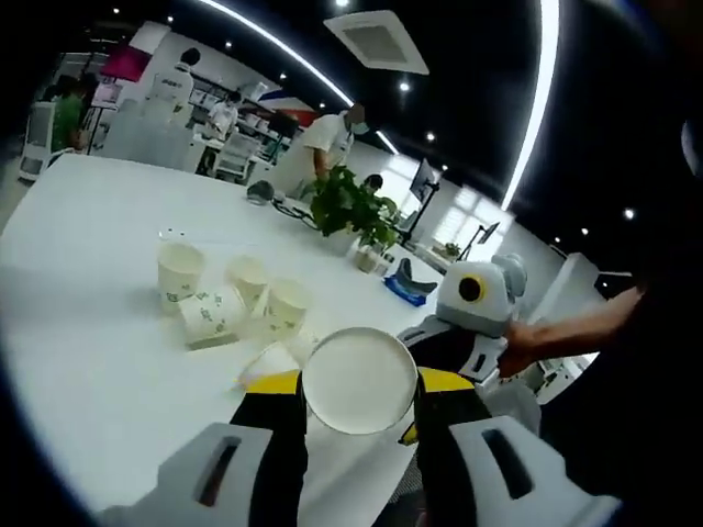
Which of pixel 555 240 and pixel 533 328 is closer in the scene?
pixel 533 328

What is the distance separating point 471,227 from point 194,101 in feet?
22.360

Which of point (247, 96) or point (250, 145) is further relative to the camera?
point (247, 96)

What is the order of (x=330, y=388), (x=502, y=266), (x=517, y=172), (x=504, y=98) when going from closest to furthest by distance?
(x=330, y=388) < (x=502, y=266) < (x=504, y=98) < (x=517, y=172)

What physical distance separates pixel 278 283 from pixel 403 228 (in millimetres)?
2202

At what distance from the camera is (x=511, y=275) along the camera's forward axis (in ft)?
0.607

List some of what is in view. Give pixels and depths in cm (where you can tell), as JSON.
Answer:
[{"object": "white table", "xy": [77, 329]}, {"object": "paper cup", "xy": [359, 381], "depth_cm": 9.5}]

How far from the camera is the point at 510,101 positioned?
2.004 meters

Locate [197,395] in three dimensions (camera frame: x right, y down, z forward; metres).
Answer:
(-0.176, 0.146, 0.179)

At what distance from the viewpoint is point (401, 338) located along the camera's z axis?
0.210 metres

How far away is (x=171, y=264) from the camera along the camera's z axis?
0.726ft

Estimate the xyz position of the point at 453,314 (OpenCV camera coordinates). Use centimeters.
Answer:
(9.6, 5.1, 21.4)

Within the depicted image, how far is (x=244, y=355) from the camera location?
274 mm

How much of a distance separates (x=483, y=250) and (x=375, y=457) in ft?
18.493

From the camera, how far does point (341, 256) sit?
0.894 m

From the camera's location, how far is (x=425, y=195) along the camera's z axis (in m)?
2.403

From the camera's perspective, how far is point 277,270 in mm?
538

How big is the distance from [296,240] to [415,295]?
1.561 ft
